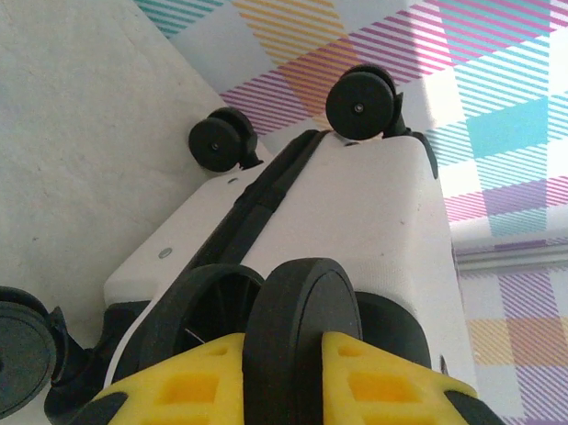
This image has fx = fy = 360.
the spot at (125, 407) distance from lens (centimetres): 6
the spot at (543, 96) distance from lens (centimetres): 42
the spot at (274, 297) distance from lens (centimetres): 9
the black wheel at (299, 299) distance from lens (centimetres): 9
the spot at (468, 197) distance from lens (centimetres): 61
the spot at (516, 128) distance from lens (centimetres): 46
